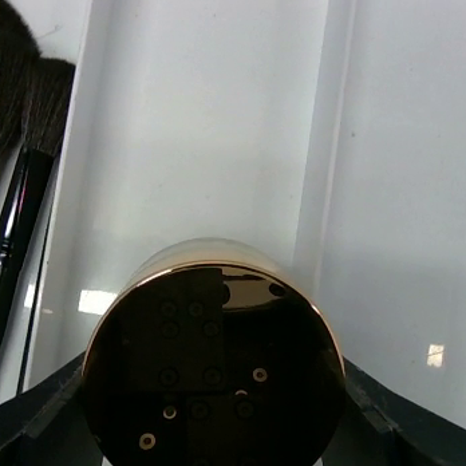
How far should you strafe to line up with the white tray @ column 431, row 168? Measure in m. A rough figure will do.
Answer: 0.08 meters right, more or less.
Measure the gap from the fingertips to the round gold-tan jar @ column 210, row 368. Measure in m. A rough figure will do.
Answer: 0.03 meters.
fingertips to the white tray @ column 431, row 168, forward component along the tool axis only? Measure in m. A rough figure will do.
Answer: It's 0.08 meters.
